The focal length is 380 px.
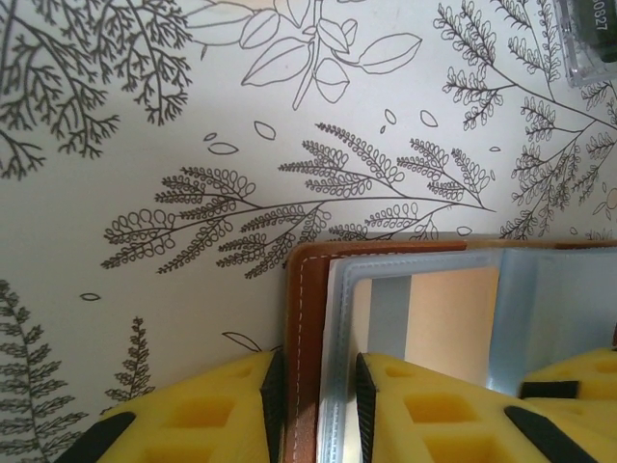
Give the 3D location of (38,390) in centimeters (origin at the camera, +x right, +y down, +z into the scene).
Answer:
(-5.3, 3.0, 7.1)

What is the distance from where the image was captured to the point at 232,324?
87 millimetres

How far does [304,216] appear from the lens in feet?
0.299

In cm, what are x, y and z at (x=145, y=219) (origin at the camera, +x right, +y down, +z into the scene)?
(-3.3, -0.3, 7.5)

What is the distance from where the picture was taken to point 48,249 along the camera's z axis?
68 millimetres

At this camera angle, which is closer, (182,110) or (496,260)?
(182,110)

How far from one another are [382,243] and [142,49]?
0.228ft

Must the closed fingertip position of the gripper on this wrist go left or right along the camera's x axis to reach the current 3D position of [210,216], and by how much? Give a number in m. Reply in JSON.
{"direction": "left", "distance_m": 0.024}

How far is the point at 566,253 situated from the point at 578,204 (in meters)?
0.031

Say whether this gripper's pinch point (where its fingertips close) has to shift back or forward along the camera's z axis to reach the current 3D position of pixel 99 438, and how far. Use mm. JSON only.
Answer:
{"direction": "back", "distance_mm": 37}

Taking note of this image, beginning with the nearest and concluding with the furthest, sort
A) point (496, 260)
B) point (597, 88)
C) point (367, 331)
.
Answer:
point (367, 331), point (496, 260), point (597, 88)

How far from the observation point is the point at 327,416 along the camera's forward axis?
0.095m

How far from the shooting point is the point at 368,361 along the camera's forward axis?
0.084 metres

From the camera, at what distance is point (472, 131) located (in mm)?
112

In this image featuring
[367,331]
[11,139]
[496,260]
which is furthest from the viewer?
[496,260]

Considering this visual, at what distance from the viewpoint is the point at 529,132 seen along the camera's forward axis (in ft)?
0.405

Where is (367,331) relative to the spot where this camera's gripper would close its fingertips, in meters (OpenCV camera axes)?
(0.012, -0.009, 0.001)

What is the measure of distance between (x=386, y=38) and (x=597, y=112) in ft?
0.326

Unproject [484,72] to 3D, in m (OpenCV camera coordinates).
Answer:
(0.051, -0.047, 0.110)

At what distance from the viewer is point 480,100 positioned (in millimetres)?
111

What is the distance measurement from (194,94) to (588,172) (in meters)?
0.147

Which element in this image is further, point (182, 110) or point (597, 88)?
point (597, 88)

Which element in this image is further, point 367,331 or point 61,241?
point 367,331

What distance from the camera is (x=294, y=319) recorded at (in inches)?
3.46

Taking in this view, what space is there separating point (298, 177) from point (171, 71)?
3.4 centimetres

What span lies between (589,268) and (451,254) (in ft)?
0.223

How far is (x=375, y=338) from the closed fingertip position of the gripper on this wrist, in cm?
1.6
